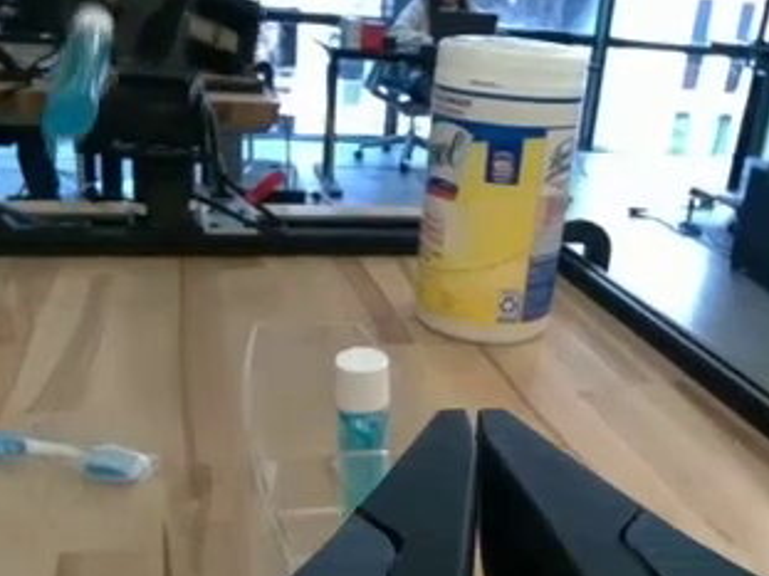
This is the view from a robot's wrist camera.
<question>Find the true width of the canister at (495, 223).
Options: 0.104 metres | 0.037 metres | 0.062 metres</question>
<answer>0.104 metres</answer>
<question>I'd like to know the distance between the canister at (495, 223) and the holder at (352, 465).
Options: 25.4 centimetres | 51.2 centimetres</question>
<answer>25.4 centimetres</answer>
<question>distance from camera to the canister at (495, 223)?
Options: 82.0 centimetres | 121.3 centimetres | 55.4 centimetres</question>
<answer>55.4 centimetres</answer>
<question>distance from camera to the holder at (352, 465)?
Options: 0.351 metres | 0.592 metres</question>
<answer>0.351 metres</answer>
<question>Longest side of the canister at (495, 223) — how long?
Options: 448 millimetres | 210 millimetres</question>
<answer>210 millimetres</answer>
